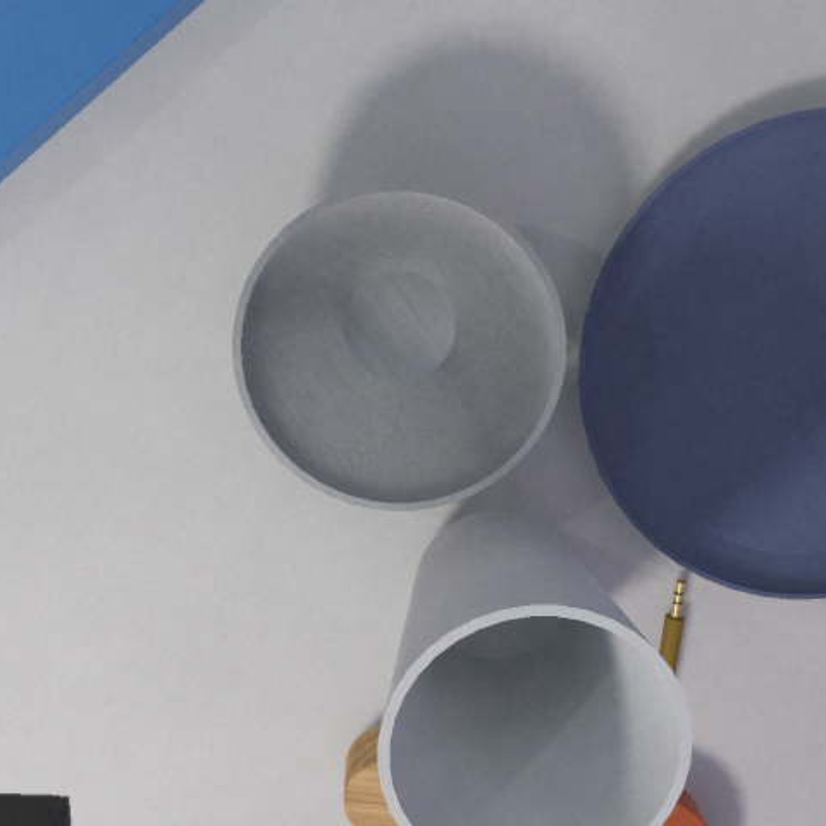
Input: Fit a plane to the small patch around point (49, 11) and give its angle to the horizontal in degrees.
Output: around 0°
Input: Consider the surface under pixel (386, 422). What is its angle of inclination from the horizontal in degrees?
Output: around 49°
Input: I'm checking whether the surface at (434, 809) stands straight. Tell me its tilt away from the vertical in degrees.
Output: around 7°
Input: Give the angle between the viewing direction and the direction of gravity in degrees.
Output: around 14°
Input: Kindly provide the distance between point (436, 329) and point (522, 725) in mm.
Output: around 131 mm
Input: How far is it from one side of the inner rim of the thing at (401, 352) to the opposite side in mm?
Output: around 92 mm
